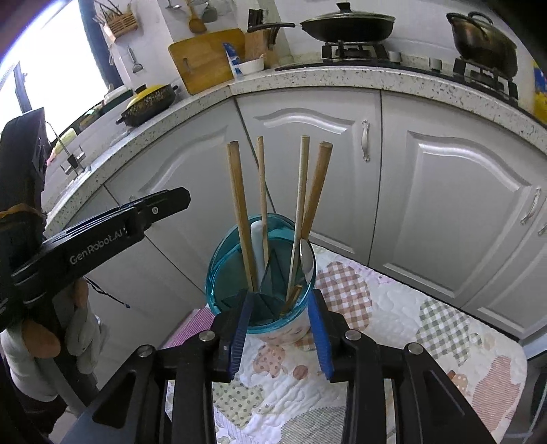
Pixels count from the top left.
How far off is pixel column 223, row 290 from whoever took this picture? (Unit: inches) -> It's roughly 9.0 inches from the lens.
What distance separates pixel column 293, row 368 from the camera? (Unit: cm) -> Approximately 24.6 centimeters.
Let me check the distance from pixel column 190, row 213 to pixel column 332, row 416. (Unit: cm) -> That's roughly 62.6 centimeters.
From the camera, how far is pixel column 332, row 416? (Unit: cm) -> Its depth is about 18.9 centimeters.
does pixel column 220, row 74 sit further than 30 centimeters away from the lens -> yes
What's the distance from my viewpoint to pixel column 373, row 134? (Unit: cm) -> Somewhere near 39.5 centimeters.
